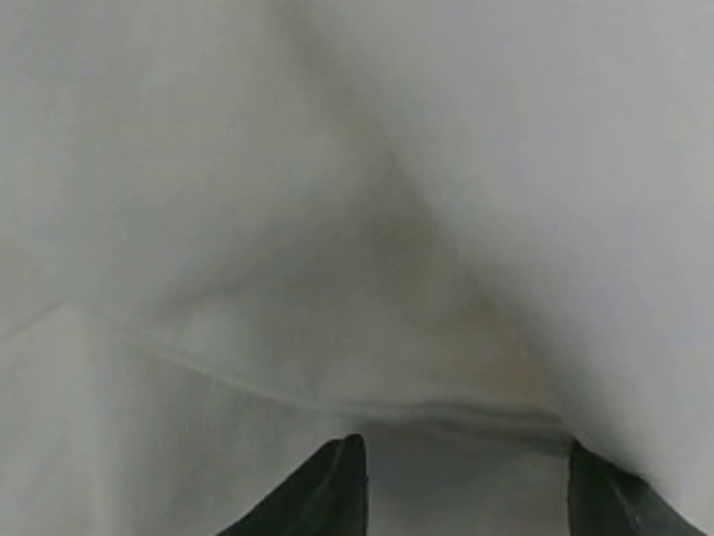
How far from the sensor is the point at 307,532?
0.347 ft

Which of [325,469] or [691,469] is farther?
[691,469]

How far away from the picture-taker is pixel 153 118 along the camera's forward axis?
0.132m

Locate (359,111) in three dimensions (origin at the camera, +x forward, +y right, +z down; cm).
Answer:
(13.4, 0.1, -2.0)

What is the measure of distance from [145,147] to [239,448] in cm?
4.5

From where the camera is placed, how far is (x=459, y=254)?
0.141 metres

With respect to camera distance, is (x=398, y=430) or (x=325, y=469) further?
(x=398, y=430)

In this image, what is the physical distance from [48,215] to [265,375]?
0.035m

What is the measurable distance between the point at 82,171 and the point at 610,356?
7.6 cm

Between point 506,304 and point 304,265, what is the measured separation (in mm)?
28

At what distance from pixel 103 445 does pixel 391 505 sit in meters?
0.043

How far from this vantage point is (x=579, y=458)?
13.4 cm

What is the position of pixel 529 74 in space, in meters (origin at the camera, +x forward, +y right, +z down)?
(0.135, 0.023, -0.025)

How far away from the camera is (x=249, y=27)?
130 millimetres

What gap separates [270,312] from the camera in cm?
14.3

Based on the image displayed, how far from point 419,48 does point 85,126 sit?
0.042 metres

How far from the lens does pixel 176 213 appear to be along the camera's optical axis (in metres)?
0.136

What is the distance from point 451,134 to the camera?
135 mm

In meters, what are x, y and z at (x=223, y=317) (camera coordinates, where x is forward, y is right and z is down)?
(0.142, -0.018, 0.007)

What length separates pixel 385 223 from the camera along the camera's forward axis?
0.460ft
